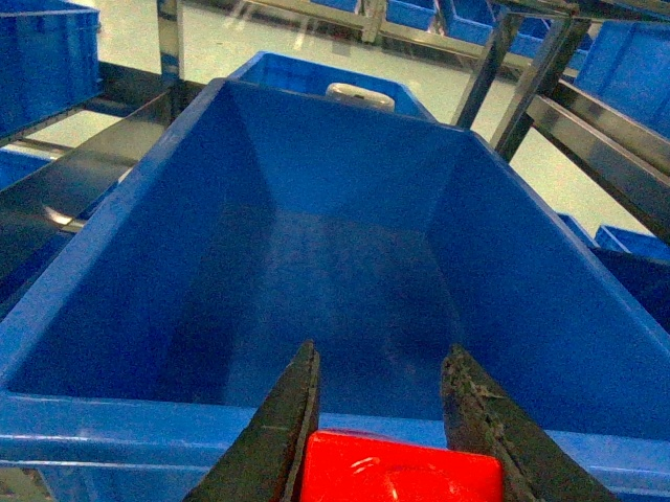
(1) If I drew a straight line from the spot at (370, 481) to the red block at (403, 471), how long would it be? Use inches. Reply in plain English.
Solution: The actual distance between the spot at (370, 481) and the red block at (403, 471) is close to 0.2 in.
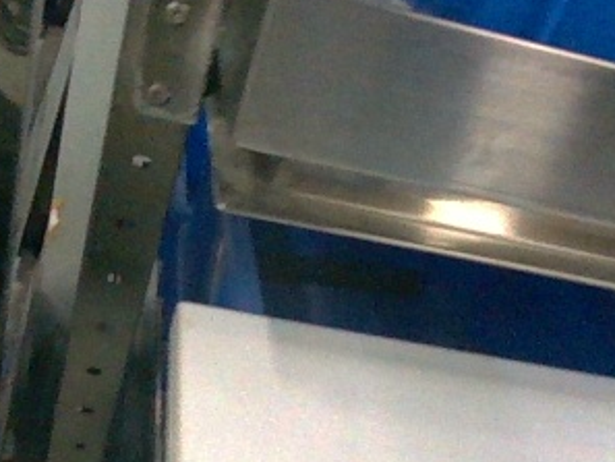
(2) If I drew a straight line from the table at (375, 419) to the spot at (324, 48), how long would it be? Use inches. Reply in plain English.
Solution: The actual distance between the table at (375, 419) and the spot at (324, 48) is close to 7.3 in.
